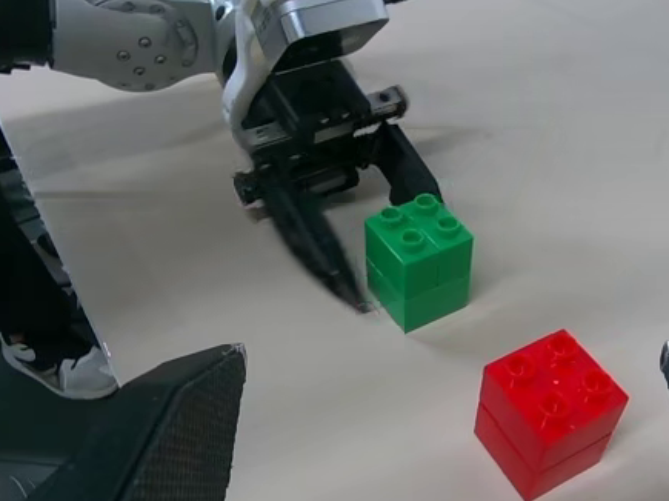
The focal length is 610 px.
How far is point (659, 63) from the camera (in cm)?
38.1
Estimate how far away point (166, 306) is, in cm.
24.8
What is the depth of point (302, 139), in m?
0.25
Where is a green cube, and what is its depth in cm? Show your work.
Pixel: (420, 263)
Endpoints: (395, 206), (445, 315)
Apparent size = √((445 − 395)² + (315 − 206)²) = 120 px
Real size ≈ 4.6 cm
Depth = focal length × real size / apparent size = 610 × 4.6 / 120 = 23.4 cm
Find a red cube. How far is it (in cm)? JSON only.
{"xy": [552, 411], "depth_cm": 17.0}
